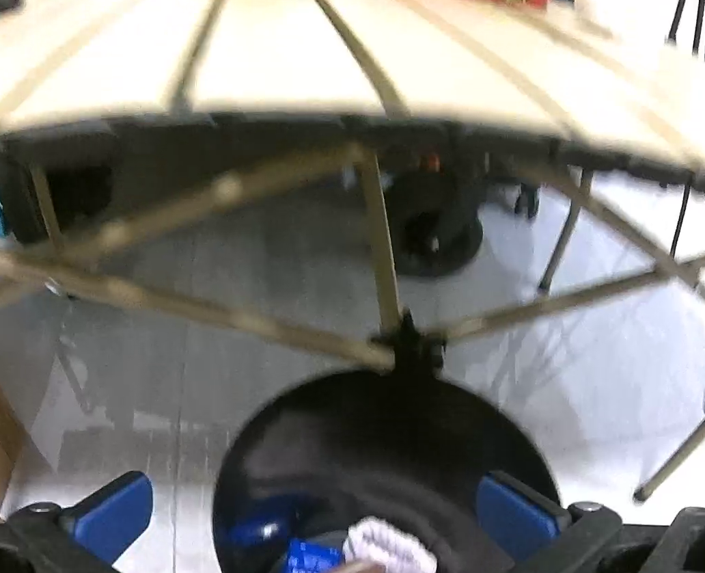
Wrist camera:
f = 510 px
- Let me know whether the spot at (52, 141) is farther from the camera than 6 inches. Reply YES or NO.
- NO.
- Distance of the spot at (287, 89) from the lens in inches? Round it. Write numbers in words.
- Five inches.
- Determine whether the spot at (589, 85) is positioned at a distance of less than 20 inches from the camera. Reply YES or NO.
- YES.
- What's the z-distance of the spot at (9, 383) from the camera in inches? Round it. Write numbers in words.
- Twenty-four inches.
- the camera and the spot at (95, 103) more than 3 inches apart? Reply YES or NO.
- YES.
